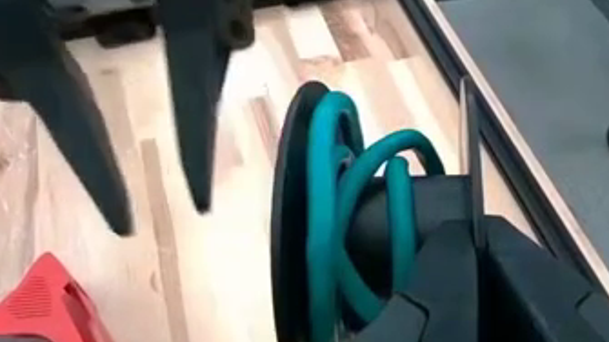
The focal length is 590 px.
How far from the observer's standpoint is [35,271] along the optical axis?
45.4 cm

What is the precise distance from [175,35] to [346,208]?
4.20 inches

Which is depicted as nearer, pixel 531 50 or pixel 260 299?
pixel 260 299

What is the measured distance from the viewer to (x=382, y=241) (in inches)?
4.50

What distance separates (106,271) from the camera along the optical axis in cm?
51.8

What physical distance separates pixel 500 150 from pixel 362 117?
0.475 feet

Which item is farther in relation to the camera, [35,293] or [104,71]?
[104,71]

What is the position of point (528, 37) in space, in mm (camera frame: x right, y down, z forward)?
(736, -441, 1830)

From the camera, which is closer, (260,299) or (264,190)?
(260,299)

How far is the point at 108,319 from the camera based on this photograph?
0.493 metres

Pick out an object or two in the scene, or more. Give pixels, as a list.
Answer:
- coiled cord (322, 217)

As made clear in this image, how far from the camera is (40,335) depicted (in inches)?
16.92

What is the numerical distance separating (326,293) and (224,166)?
475 millimetres

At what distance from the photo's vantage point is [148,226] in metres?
0.541

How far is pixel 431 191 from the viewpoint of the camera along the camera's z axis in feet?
0.378

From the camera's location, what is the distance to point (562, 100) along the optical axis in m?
1.653

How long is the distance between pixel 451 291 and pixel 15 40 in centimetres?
16.5

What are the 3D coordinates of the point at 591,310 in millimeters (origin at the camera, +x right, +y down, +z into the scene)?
(33, 16, 65)
